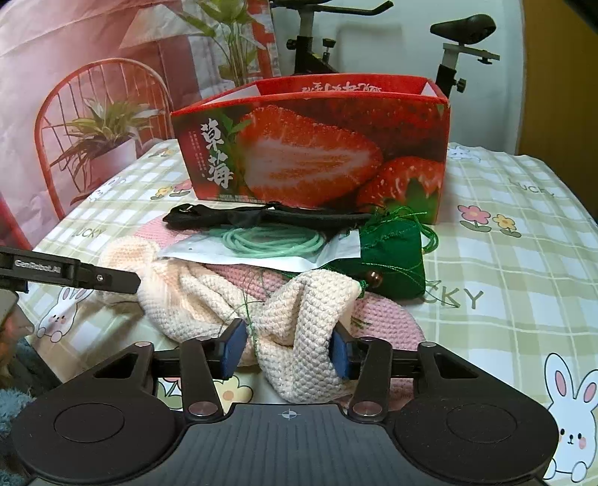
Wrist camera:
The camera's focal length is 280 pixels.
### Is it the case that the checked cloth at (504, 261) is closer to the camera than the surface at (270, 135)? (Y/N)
Y

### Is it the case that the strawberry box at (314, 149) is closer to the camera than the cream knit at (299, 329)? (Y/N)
N

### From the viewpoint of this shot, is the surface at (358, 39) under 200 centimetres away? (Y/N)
Y

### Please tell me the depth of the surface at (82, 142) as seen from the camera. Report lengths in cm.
51.1 centimetres

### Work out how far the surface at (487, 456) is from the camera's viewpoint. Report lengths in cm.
3.3 centimetres

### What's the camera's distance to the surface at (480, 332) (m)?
0.158 metres

